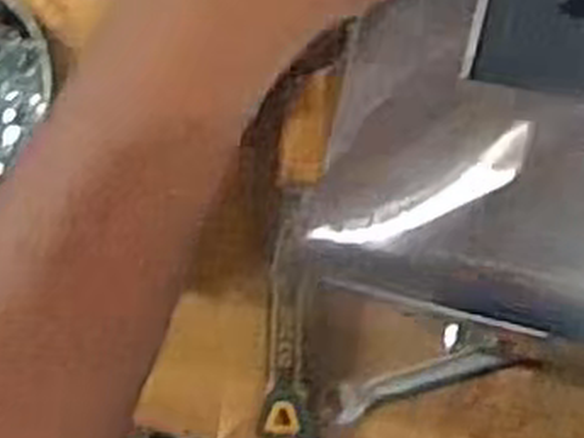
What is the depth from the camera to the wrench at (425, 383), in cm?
66.2
